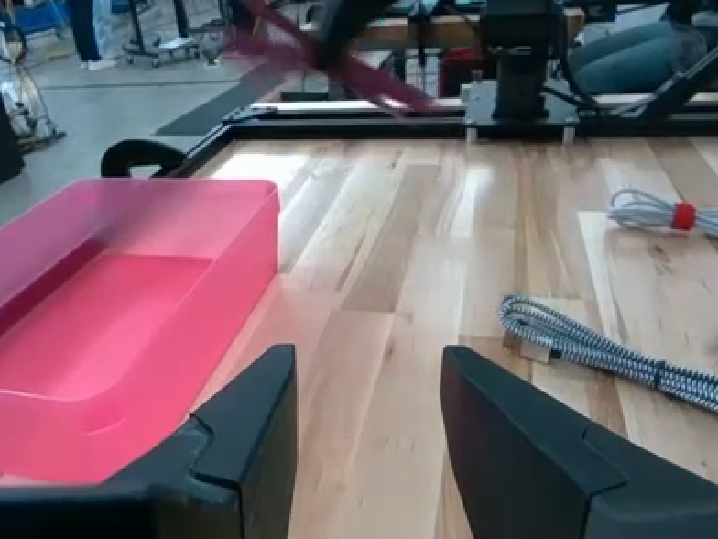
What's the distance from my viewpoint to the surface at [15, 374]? about 36.4 cm
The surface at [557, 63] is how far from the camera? about 70.3 cm
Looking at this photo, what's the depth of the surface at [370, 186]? about 59.6 cm
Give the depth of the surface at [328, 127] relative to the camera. about 74.2 cm
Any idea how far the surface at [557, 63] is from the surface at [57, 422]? about 65.4 cm
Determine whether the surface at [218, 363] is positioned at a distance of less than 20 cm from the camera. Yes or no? no
